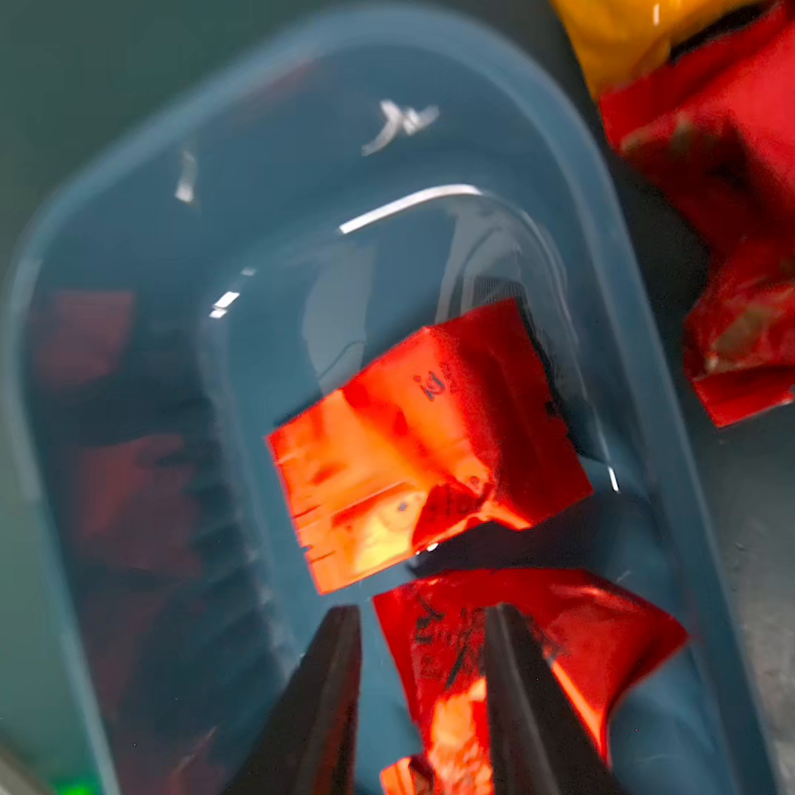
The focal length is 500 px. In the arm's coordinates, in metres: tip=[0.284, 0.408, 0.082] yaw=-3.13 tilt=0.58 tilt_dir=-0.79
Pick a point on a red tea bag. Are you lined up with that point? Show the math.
Red tea bag: at (604, 632)
Going straight down, the gripper lands at: (455, 567)
Error right in the image: about 0.036 m
Error up in the image: about -0.004 m
Image right, in the arm's axes = (cos(yaw), sin(yaw)) = (cos(-3.13), sin(-3.13)) = (-1.000, -0.012)
Image up, in the arm's axes = (-sin(yaw), cos(yaw)) = (0.012, -1.000)
Move = error right * image right + error up * image up = 0.036 * (-1.000, -0.012) + (-0.004) * (0.012, -1.000) = (-0.036, 0.004) m
Target = tip + move = (0.284, 0.408) + (-0.036, 0.004) = (0.248, 0.412) m
Length of the move = sqrt((-0.036)^2 + 0.004^2) = 0.036 m
Lined up (within 0.02 m)? 0.036 >= 0.02, so no
